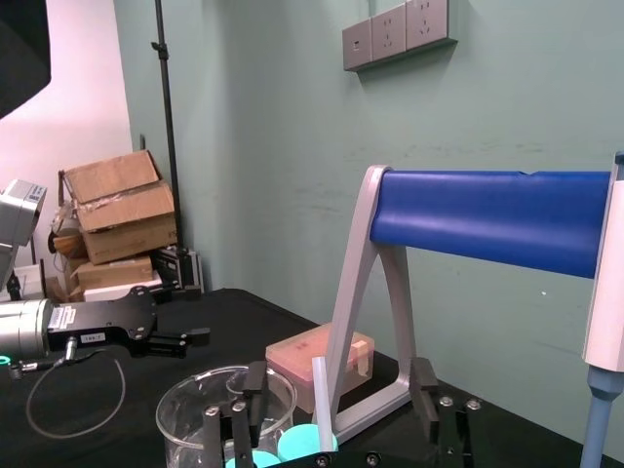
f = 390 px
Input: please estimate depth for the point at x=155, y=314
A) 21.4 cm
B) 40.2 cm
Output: B
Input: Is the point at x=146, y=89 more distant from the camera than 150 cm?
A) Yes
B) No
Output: A
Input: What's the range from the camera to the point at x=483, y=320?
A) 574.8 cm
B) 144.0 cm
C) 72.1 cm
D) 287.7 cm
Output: C
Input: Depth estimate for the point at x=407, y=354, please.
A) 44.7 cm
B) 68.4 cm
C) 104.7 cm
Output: A
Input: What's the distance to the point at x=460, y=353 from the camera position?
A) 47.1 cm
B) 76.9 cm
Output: B
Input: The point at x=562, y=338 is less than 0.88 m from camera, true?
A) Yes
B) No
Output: A
